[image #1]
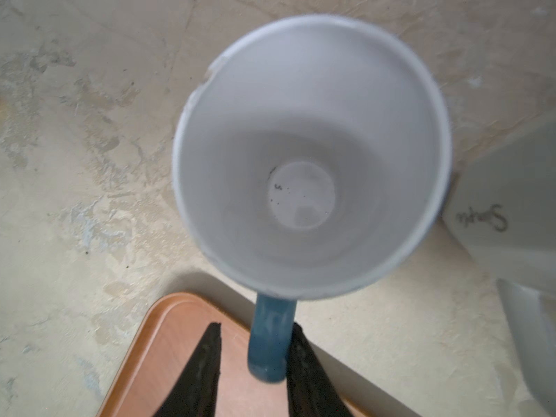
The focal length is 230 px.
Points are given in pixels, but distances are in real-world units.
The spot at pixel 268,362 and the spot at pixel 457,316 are one hundred thirty-eight millimetres apart.
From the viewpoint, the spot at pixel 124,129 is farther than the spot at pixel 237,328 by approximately twenty-eight millimetres.
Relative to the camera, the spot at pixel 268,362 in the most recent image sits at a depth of eighty-one millimetres.
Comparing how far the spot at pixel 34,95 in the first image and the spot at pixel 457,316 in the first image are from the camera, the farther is the spot at pixel 34,95 in the first image.
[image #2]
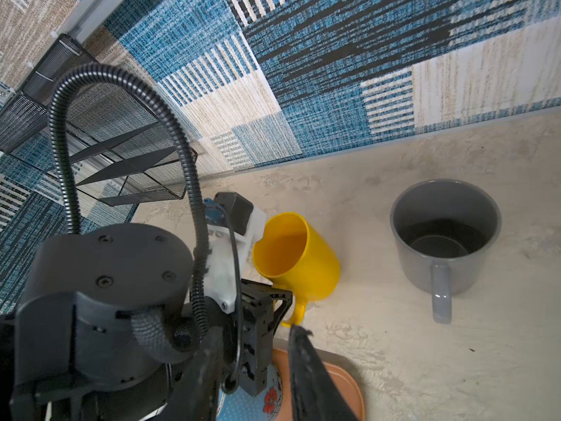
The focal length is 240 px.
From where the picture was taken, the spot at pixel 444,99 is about three hundred ninety-three millimetres away.
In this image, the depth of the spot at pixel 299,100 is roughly four hundred thirty-five millimetres.
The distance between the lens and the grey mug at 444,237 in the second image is three hundred eighteen millimetres.
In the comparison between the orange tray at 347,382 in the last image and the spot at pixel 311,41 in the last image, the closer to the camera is the orange tray at 347,382 in the last image.
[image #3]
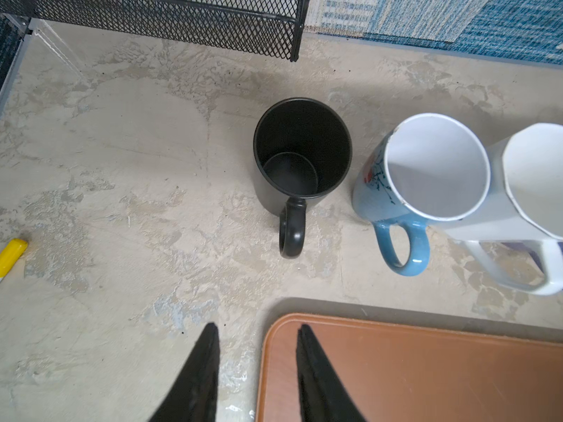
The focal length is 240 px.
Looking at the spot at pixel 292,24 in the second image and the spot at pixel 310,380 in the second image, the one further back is the spot at pixel 292,24 in the second image.
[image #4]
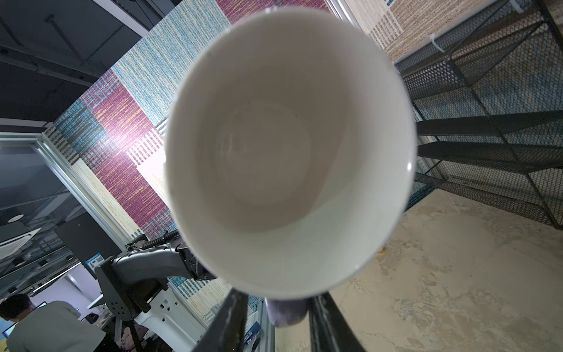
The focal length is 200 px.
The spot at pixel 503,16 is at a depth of two hundred eighty-three millimetres.
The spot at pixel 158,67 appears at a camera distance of six hundred thirty-seven millimetres.
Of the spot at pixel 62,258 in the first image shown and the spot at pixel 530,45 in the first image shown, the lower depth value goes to the spot at pixel 530,45 in the first image shown.
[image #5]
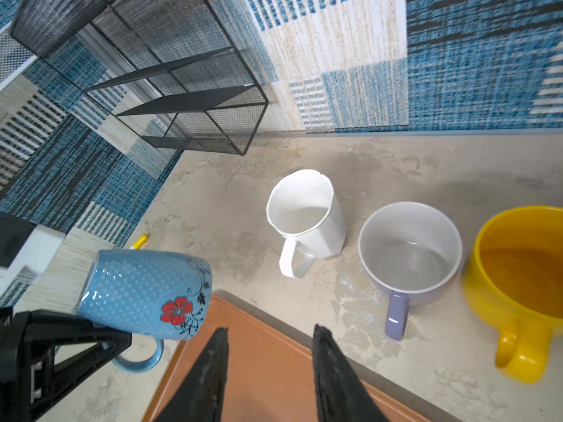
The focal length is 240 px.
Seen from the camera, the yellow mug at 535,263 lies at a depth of two hundred forty-one millimetres.
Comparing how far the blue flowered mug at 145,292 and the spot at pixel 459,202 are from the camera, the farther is the spot at pixel 459,202.
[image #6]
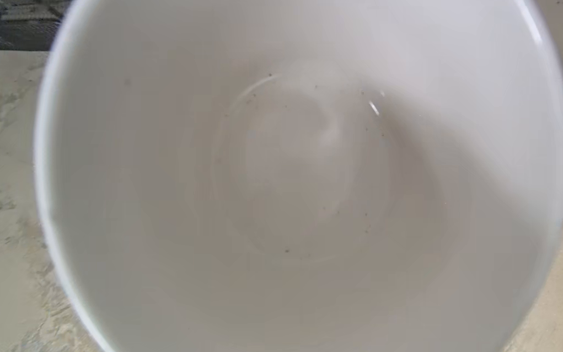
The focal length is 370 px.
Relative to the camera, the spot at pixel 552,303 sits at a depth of two hundred one millimetres.
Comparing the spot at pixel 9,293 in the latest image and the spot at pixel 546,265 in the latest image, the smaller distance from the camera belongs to the spot at pixel 546,265 in the latest image.
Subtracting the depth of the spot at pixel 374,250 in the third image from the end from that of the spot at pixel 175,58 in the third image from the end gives five hundred seventy millimetres.
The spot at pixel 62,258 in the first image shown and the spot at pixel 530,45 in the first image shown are three hundred eighty-two millimetres apart.
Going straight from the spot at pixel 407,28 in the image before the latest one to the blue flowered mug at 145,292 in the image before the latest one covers four hundred eleven millimetres.
